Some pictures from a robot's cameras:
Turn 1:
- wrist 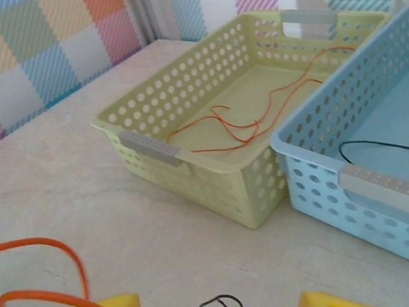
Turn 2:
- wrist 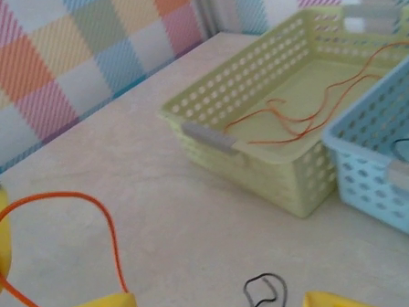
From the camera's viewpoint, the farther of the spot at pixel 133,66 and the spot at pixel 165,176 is the spot at pixel 133,66.
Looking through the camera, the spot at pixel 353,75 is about 0.493 m away.
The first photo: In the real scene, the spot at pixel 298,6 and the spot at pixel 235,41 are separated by 0.130 m, point to point.
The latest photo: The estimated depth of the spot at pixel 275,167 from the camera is 0.304 m.
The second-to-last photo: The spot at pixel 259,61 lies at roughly 0.550 m from the camera.
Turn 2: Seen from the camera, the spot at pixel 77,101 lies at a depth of 0.733 m.
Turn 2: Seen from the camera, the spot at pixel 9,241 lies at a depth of 0.114 m.
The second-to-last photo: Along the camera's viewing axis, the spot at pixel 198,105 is 0.495 m out.
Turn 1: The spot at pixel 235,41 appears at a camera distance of 0.523 m.
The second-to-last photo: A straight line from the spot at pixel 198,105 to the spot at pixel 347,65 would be 0.217 m long.
